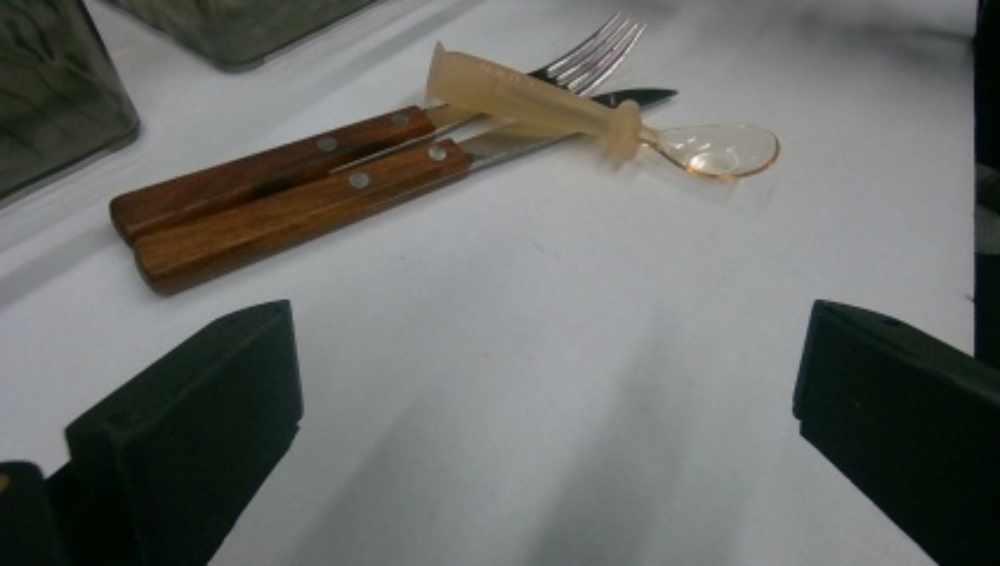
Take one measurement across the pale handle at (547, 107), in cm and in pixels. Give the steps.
Physical size: about 7.6 cm
Opposite edges: (431, 73), (637, 134)
Size in pixels = sqrt((637 - 431)^2 + (134 - 73)^2) = 215 px
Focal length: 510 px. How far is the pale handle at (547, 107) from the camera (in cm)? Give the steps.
Distance = focal length * physical size / size in pixels = 510 * 7.6 / 215 = 18.0 cm
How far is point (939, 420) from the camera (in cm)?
6.4
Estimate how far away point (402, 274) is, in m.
0.15
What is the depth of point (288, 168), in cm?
15.3
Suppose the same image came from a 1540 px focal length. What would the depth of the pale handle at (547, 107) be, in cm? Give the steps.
Distance = focal length * physical size / size in pixels = 1540 * 7.6 / 215 = 54.4 cm
